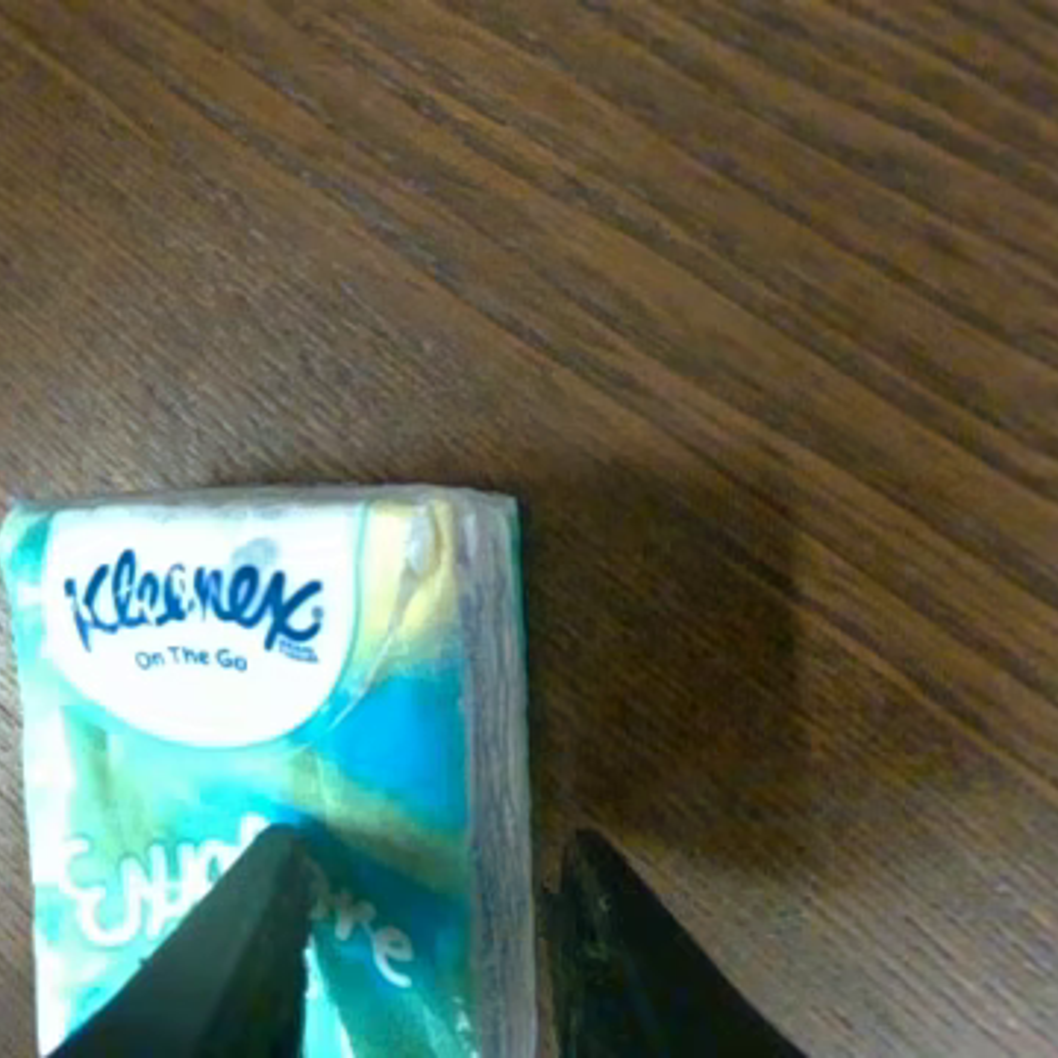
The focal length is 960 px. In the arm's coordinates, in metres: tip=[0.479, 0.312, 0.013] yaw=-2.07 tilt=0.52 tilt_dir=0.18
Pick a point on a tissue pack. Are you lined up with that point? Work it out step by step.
Tissue pack: pixel (265, 733)
Where the gripper would land: (424, 876)
Error right in the picture ~ -0.012 m
Error up in the picture ~ 0.016 m
Picture right, in the arm's axes = (cos(yaw), sin(yaw)) = (cos(-2.07), sin(-2.07)) = (-0.479, -0.878)
Picture up, in the arm's axes = (-sin(yaw), cos(yaw)) = (0.878, -0.479)
Move = error right * picture right + error up * picture up = -0.012 * (-0.479, -0.878) + 0.016 * (0.878, -0.479) = (0.020, 0.003) m
New position = tip + move = (0.479, 0.312) + (0.020, 0.003) = (0.499, 0.315) m
Distance to move = sqrt(0.020**2 + 0.003**2) = 0.02022 m
Lined up (within 0.02 m)? 0.02022 >= 0.02, so no
